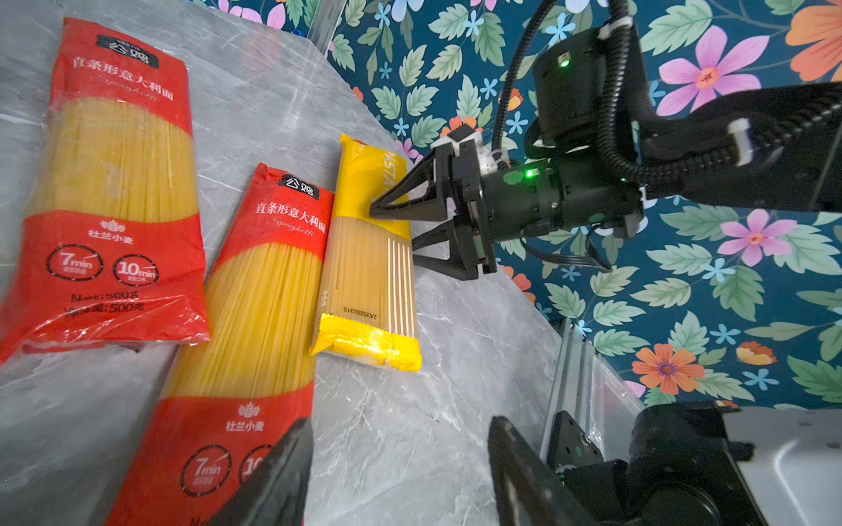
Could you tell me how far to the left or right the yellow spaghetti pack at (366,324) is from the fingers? 0.027 m left
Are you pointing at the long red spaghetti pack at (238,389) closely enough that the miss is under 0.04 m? Nope
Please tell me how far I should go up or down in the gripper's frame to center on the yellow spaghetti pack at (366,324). 0.050 m down
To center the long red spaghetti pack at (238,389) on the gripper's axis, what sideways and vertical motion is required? 0.093 m left, 0.047 m down
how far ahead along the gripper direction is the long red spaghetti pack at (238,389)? 0.061 m
